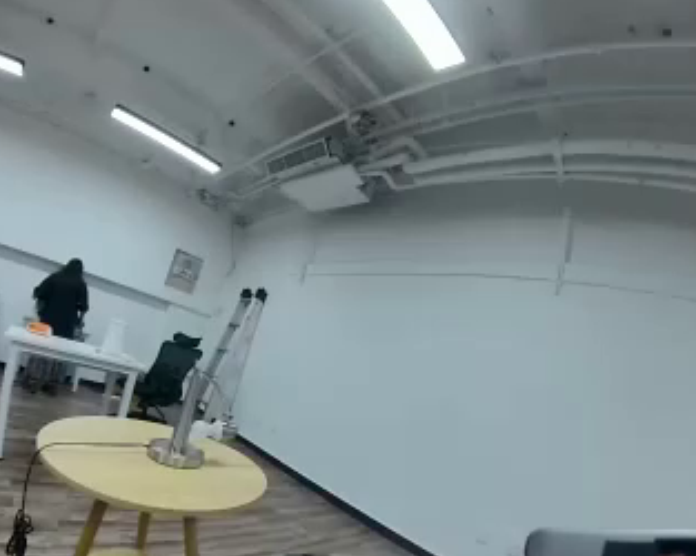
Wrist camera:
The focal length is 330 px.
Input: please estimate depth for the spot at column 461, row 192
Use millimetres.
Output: approx. 3239 mm
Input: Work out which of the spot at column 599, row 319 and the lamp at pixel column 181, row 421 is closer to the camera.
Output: the lamp at pixel column 181, row 421
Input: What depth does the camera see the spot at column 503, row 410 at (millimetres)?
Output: approx. 2147 mm
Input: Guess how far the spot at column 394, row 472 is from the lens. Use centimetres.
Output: approx. 236.1 cm
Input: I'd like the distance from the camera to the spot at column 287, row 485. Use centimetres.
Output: approx. 265.4 cm
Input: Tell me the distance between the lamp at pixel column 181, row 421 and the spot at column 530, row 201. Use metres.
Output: approx. 2.990 m
